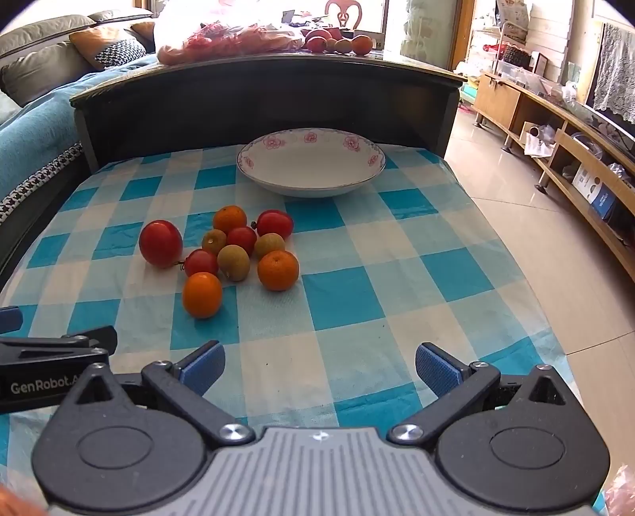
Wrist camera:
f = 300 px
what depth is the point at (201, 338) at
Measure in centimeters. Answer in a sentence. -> It's about 20.6 cm away.
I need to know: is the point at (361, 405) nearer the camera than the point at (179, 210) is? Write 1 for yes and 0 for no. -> 1
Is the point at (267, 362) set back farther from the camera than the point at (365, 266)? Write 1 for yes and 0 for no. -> 0
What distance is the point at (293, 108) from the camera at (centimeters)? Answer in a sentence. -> That's 38.8 cm.
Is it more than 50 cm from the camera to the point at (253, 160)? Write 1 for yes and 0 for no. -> 0
